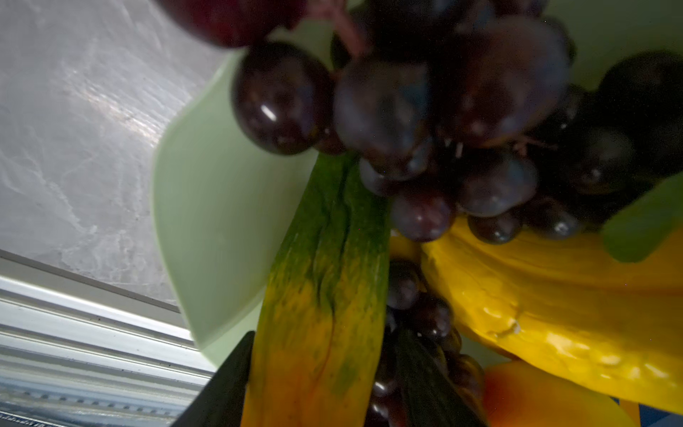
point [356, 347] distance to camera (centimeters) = 6.8
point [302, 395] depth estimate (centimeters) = 6.4
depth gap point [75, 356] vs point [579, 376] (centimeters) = 7.4
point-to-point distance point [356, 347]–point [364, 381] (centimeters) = 0.9
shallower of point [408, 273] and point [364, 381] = point [364, 381]
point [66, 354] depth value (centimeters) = 16.5
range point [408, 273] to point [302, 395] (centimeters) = 6.1
